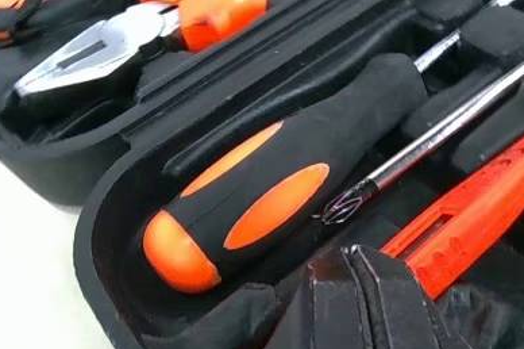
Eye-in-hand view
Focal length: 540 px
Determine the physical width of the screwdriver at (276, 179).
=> Approximately 20mm
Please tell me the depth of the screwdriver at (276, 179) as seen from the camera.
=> Approximately 122mm
